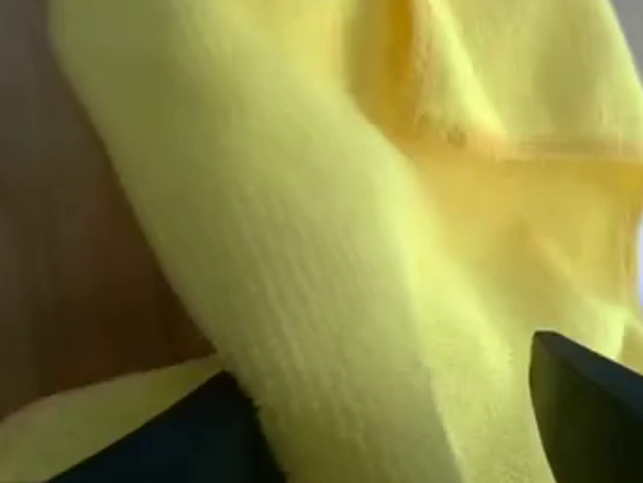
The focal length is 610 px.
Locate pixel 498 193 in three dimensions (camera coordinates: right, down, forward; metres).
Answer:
(0.042, -0.011, 0.143)

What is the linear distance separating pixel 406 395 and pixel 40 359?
0.08 meters

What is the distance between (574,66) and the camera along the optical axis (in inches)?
5.83

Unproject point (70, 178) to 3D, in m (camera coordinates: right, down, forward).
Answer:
(-0.050, -0.013, 0.125)

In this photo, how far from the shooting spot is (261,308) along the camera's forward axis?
88mm

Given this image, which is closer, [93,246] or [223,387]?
[223,387]

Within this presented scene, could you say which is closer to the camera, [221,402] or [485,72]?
[221,402]

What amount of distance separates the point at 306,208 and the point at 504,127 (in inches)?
2.85

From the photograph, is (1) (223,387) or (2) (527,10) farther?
(2) (527,10)

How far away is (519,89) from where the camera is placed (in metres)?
0.15

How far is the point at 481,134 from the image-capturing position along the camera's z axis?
138 millimetres

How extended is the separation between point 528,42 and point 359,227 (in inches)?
3.23

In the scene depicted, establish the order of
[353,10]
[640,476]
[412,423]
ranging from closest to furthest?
[640,476]
[412,423]
[353,10]

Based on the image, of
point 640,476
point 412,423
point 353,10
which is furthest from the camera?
point 353,10

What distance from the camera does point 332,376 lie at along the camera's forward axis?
0.287 ft

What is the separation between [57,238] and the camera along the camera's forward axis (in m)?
0.12

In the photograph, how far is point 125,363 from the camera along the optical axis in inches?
5.15

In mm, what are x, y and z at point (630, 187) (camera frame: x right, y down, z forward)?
(79, -14, 152)

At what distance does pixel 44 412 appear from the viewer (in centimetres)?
11.3

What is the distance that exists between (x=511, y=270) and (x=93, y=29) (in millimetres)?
100

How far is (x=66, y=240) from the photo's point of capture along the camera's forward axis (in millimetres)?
125
